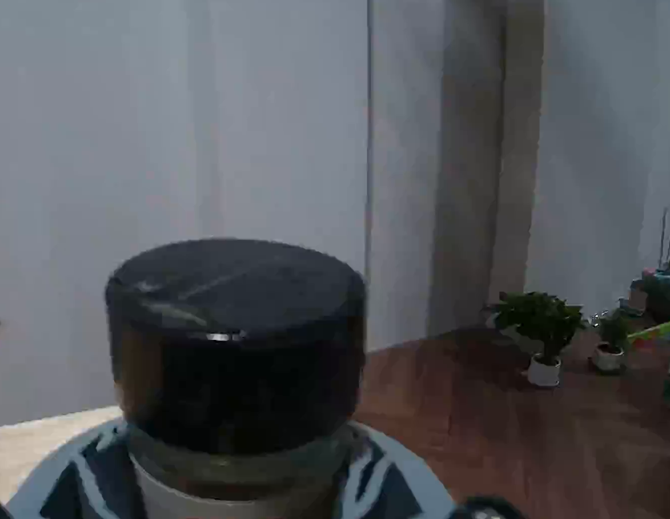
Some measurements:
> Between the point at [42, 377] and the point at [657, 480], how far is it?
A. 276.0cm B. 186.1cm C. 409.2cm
B.
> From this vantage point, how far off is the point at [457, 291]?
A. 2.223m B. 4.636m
A.
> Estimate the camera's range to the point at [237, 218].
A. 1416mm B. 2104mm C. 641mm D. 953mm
A.
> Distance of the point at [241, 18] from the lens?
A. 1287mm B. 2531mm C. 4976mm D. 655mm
A.
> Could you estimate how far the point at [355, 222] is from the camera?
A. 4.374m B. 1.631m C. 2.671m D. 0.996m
B.
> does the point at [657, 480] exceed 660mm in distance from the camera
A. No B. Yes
B.
